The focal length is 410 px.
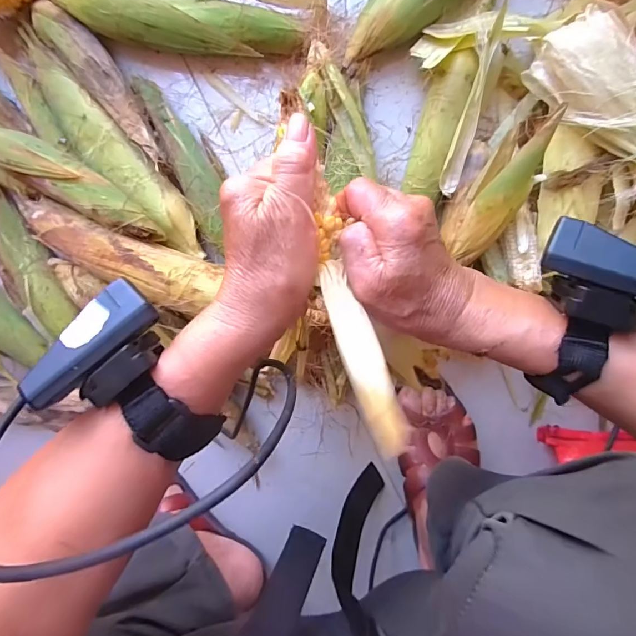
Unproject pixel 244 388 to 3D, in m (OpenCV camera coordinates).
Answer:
(-0.081, 0.076, 0.470)

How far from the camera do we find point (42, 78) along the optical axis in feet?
1.323

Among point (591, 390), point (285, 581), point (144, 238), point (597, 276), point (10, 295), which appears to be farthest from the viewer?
point (10, 295)

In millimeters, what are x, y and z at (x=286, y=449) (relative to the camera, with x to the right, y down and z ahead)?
(-37, 153, 504)

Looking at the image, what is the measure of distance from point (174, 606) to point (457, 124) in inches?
19.90

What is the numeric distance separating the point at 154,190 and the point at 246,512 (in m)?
0.387

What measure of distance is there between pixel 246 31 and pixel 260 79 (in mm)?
48

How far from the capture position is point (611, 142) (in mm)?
320

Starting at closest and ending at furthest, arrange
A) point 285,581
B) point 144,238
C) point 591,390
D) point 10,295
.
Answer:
point 591,390 < point 285,581 < point 144,238 < point 10,295

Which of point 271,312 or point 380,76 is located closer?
point 271,312

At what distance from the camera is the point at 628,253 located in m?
0.198

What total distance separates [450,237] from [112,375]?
29.8 centimetres

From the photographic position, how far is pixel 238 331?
21.7 cm

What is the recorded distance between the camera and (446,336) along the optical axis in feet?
0.781

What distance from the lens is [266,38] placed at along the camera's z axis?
38.6 centimetres

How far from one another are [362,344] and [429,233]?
0.075 metres

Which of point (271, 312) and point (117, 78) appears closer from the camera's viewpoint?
point (271, 312)

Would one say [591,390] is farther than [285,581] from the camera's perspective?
No

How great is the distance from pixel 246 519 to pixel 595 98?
563mm

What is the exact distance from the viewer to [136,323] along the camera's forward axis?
0.214 meters

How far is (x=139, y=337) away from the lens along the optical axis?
21.6 centimetres

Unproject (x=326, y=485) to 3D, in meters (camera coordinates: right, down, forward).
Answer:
(0.011, 0.198, 0.511)

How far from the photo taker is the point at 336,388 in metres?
0.433
